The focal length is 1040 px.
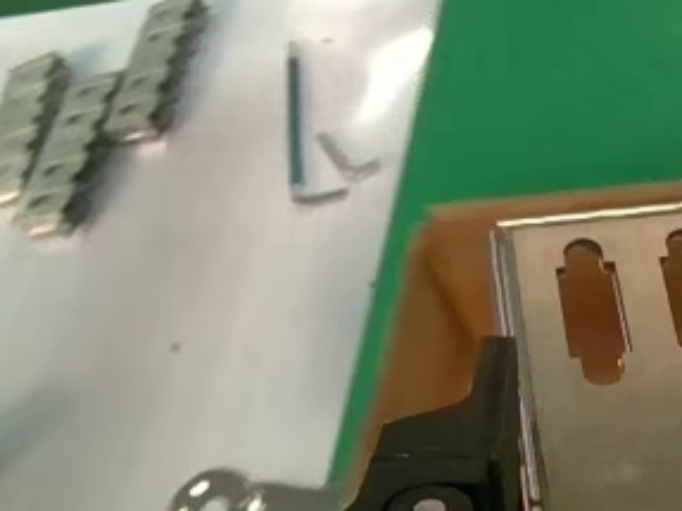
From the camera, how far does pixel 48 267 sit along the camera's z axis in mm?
602

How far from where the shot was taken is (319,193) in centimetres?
56.0

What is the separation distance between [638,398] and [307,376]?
1.084 ft

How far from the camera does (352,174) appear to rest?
1.835ft

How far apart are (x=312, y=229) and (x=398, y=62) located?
125mm

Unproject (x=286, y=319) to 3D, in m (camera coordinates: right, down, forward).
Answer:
(-0.024, 0.031, 0.511)

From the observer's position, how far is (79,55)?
72.4 cm

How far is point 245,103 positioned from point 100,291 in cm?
14.0

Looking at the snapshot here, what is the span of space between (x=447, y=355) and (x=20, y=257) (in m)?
0.39

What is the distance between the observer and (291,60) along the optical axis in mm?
645

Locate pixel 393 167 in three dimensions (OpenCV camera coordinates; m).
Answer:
(0.029, -0.045, 0.552)

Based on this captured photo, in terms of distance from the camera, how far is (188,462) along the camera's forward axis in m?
0.48

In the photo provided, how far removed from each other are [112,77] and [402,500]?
1.923 feet

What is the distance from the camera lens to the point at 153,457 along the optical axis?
0.49m

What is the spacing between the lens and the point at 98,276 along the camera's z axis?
1.908 ft

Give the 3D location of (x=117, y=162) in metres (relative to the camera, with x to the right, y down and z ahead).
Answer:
(-0.122, -0.051, 0.641)

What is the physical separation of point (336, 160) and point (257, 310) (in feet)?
0.32

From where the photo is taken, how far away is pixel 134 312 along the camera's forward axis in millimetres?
554
